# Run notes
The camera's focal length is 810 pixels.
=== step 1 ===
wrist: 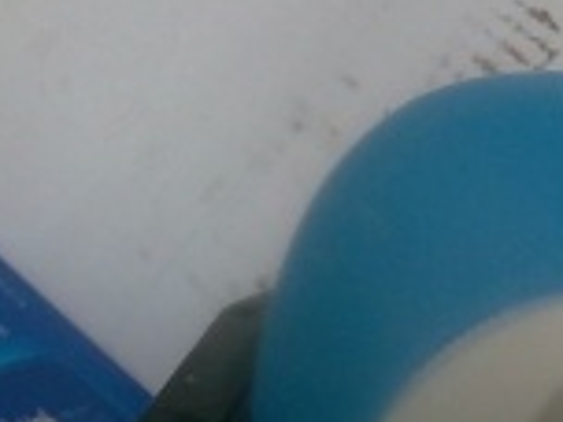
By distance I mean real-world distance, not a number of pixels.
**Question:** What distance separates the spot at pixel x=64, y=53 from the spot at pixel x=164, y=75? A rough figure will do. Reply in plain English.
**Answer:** Approximately 49 millimeters.

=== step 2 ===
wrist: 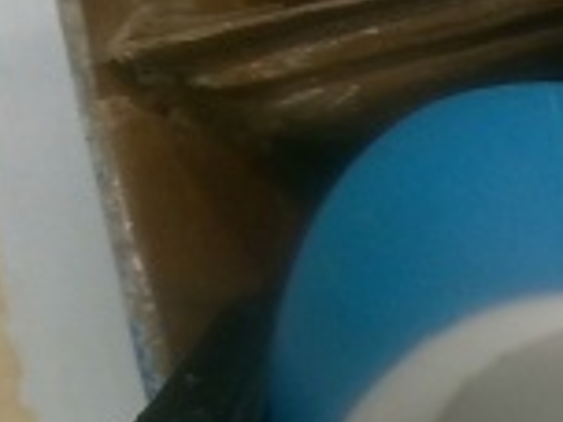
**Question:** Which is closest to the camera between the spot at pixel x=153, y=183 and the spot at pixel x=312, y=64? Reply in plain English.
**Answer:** The spot at pixel x=153, y=183, by the look of it.

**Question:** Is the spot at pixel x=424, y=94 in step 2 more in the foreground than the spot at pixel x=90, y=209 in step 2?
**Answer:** Yes.

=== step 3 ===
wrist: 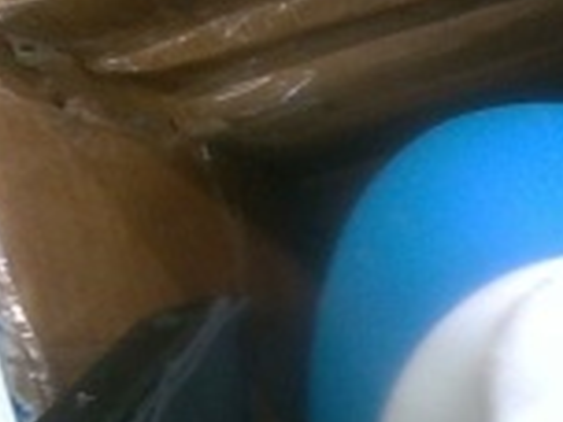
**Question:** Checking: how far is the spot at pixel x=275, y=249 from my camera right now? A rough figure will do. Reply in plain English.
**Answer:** 182 millimeters or so.

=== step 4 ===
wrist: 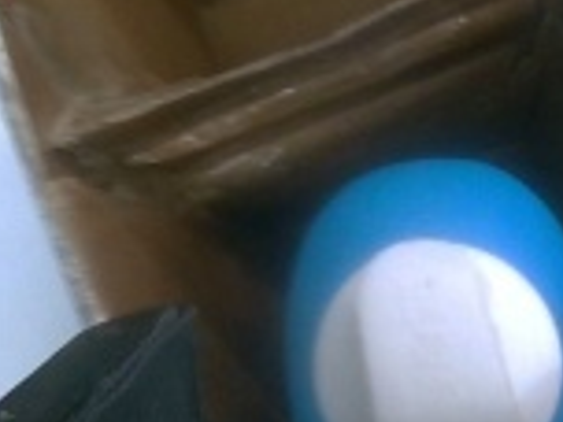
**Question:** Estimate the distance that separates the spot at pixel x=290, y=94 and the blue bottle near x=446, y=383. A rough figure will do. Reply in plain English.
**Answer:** About 87 millimeters apart.

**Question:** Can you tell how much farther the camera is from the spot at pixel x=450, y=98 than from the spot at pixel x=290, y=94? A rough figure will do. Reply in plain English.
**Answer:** The spot at pixel x=450, y=98 sits 26 millimeters further back.

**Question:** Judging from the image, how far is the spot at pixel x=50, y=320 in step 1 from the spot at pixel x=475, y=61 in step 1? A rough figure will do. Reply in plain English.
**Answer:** 228 millimeters or so.

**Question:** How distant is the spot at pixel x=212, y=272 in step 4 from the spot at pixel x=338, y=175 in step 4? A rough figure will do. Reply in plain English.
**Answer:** roughly 51 millimeters

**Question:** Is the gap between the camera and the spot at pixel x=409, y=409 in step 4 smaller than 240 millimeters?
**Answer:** Yes.

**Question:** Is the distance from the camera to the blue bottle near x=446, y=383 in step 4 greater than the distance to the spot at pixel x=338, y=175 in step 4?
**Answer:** No.

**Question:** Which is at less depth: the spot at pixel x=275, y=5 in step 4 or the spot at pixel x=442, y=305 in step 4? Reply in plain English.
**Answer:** the spot at pixel x=442, y=305 in step 4

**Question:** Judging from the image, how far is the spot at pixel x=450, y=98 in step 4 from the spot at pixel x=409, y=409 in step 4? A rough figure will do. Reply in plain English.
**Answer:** That's roughly 114 millimeters.

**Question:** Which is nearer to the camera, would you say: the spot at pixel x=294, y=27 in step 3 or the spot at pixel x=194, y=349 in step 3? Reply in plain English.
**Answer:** That would be the spot at pixel x=194, y=349 in step 3.

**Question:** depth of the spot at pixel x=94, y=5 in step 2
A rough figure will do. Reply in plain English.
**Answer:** It's 137 millimeters away.

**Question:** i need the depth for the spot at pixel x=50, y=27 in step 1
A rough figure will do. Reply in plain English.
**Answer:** The spot at pixel x=50, y=27 in step 1 sits about 420 millimeters away.

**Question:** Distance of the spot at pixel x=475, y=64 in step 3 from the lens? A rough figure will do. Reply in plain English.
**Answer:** About 156 millimeters.

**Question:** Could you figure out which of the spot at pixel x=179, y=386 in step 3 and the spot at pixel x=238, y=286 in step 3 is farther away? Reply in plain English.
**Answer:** The spot at pixel x=238, y=286 in step 3 is further away.

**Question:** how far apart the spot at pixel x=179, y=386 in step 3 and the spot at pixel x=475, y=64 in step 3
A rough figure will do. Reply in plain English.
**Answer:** Straight line: 102 millimeters.

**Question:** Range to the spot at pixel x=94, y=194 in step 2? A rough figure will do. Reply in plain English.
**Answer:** It's about 323 millimeters away.

